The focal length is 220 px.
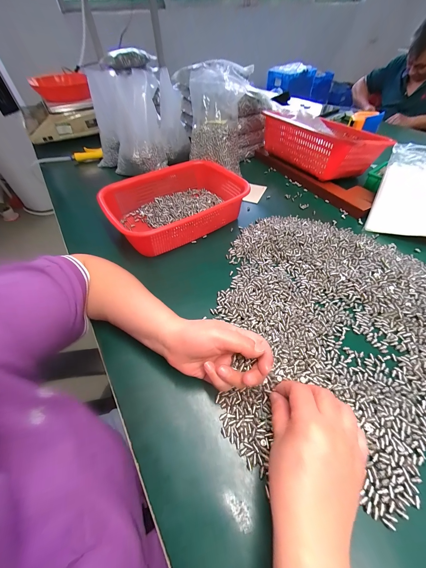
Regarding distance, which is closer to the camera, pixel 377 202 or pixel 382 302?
pixel 382 302

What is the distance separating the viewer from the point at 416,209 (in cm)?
44.8

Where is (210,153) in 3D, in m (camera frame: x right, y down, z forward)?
(-0.006, -0.352, 0.586)

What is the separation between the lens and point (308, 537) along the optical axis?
0.152 metres

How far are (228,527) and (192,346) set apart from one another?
6.50 inches

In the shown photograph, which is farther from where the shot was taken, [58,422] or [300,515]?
[58,422]

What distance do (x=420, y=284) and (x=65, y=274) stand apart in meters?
0.524

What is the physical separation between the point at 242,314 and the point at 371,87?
77.17 inches

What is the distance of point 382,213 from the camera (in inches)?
18.37

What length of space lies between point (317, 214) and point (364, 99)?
1389 mm

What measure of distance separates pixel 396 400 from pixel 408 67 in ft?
5.980

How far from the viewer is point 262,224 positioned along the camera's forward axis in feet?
1.578

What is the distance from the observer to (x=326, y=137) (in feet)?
1.684

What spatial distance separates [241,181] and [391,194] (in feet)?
1.077

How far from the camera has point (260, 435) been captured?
9.52 inches

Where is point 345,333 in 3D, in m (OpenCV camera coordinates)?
(0.194, 0.073, 0.319)

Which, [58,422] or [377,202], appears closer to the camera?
[58,422]

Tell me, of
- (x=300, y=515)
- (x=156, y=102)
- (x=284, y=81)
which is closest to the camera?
(x=300, y=515)

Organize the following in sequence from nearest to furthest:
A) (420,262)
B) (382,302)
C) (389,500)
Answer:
(389,500) → (382,302) → (420,262)

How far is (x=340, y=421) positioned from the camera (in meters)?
0.197

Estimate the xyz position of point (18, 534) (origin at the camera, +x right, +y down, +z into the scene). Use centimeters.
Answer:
(-13.5, 17.4, 15.1)

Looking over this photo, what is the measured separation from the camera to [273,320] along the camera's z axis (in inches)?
13.00

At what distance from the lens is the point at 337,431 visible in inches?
7.24
